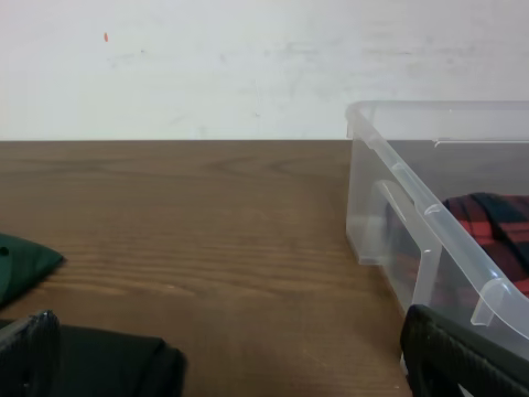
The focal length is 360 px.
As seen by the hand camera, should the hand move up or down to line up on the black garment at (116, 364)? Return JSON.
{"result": "down"}
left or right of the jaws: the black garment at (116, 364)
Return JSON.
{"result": "left"}
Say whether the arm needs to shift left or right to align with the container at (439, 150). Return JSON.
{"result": "right"}
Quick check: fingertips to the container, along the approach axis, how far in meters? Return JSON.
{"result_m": 0.262}
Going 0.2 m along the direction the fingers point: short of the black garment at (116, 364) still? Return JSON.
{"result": false}
